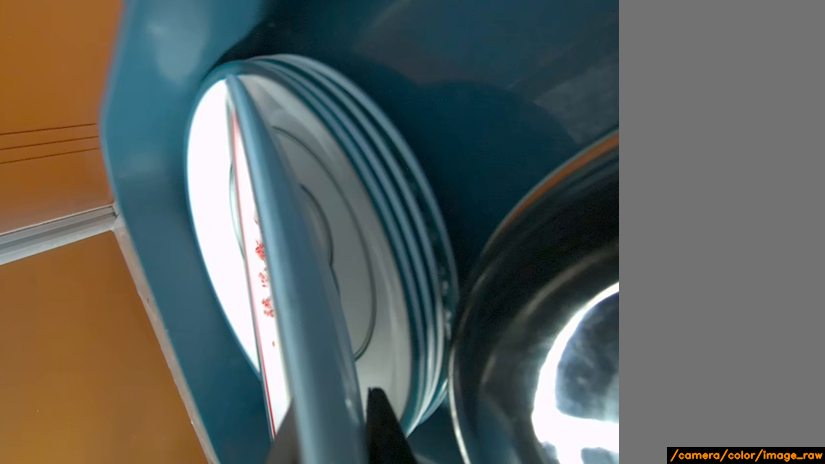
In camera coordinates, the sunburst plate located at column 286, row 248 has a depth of 8 cm.
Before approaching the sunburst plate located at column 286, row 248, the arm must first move 1 cm to the left and 5 cm up.
